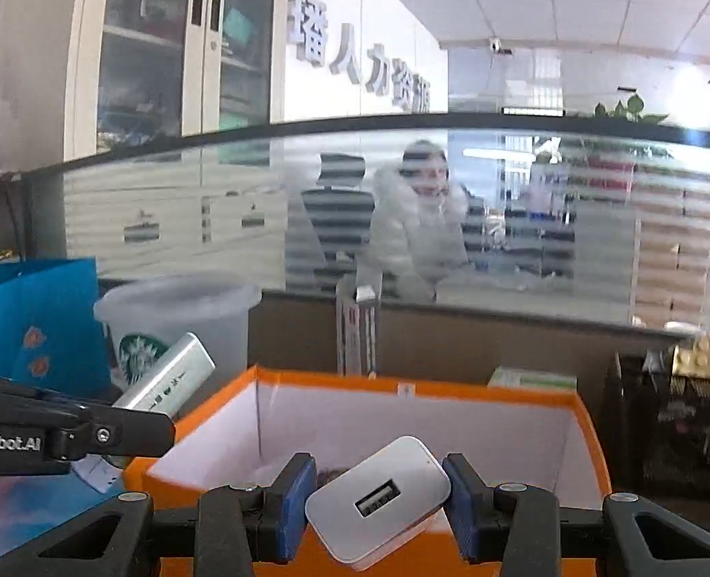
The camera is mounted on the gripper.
Input: Check the photo: how much farther is the surface at <416, 59> than the tilted charger @ <378, 504>?
Output: Around 3855 mm.
Input: Please tell me the depth of the surface at <549, 470> as seen from the camera.
Output: Around 393 mm.
Input: Please tell me the depth of the surface at <704, 83> as seen from the camera.
Output: Around 3928 mm.
Input: Camera distance of the surface at <659, 274>?
Output: Around 464 mm.
